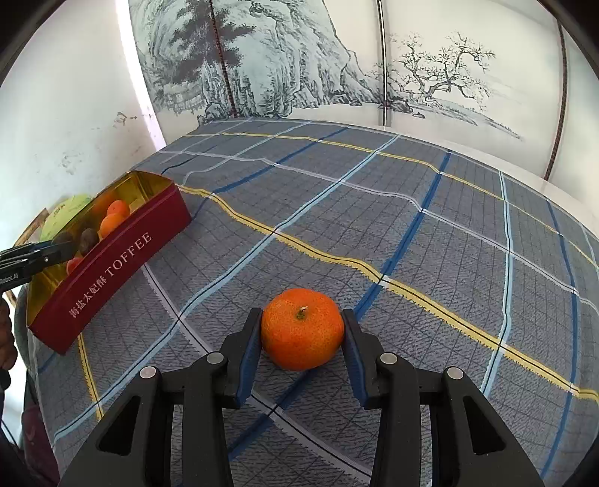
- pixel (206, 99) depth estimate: 658 mm.
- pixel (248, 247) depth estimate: 197 mm.
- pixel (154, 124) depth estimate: 835 mm.
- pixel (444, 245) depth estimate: 173 mm.
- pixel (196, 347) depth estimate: 135 mm.
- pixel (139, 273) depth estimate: 190 mm.
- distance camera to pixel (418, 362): 113 mm.
